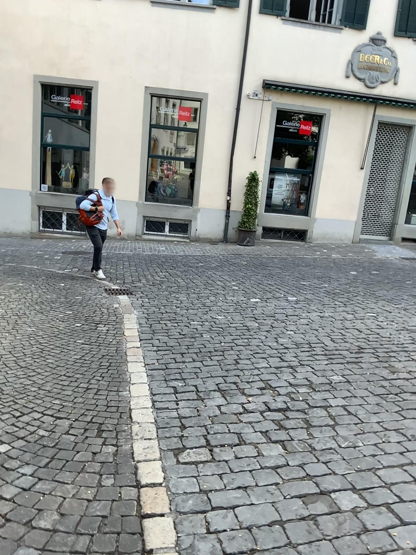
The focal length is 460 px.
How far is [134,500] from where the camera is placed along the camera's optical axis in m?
2.10

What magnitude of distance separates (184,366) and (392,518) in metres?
2.11

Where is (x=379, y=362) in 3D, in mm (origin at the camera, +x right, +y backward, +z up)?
(1506, -4082, -762)

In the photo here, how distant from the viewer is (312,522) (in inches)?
78.3

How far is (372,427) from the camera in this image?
9.47 ft

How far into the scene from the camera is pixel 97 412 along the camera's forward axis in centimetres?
297

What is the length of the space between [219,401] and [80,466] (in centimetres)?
114

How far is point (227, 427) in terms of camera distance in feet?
9.34

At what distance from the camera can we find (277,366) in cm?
393

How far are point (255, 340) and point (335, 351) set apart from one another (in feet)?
2.55

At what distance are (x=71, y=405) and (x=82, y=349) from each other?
3.88 ft

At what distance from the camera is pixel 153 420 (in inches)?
114

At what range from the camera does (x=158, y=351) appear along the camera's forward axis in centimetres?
422

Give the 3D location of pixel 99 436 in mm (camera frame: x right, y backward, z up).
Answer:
(-630, -2662, -922)

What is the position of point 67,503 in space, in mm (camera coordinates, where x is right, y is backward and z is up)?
(-629, -2047, -1007)

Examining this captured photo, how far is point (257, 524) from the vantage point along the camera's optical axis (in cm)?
197

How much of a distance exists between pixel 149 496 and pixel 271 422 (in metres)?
1.04
